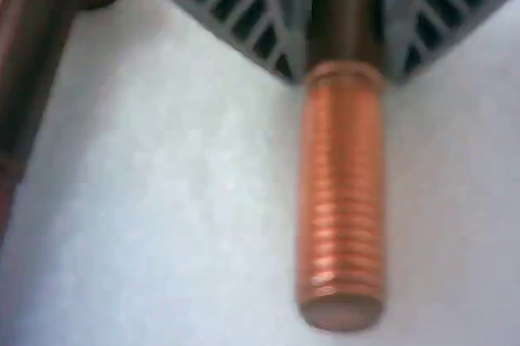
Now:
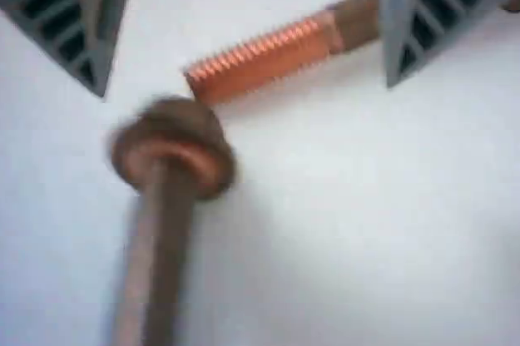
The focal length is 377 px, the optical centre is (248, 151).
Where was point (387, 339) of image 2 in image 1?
out of view
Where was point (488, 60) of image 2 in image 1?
out of view
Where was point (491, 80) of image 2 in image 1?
out of view
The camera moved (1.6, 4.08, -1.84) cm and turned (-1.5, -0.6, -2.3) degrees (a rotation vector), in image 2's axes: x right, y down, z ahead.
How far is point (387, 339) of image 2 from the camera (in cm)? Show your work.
Same point in image 1: out of view, so can't triangulate
Depth ≈ 22.1 cm
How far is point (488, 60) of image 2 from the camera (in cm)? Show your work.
Same point in image 1: out of view, so can't triangulate
Depth ≈ 13.4 cm
